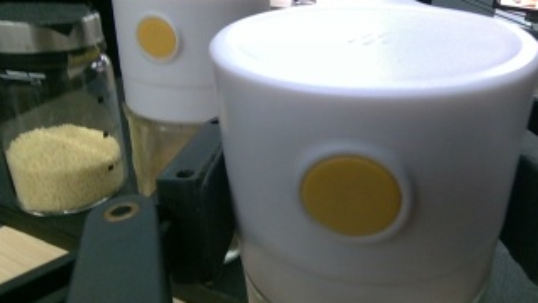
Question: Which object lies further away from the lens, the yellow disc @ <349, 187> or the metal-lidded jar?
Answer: the metal-lidded jar

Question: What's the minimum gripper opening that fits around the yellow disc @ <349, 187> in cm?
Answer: ~1.5 cm

